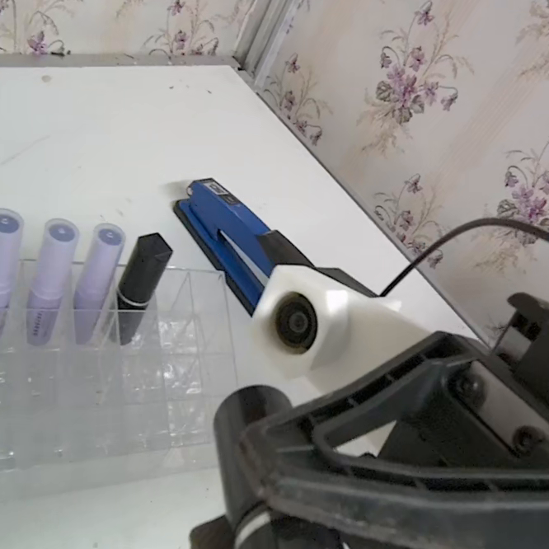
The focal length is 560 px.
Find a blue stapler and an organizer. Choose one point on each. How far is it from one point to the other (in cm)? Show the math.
Blue stapler: at (243, 247), depth ≈ 46.1 cm
Organizer: at (95, 412), depth ≈ 34.5 cm
Difference in the image plane ≈ 13.3 cm
Depth difference = 46.1 − 34.5 = 11.6 cm
Straight-line distance = √(difference in the image plane² + depth difference²) = √(13.3² + 11.6²) = 17.6 cm
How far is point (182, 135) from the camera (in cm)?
57.0
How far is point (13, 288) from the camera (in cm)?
29.1
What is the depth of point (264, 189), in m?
0.588
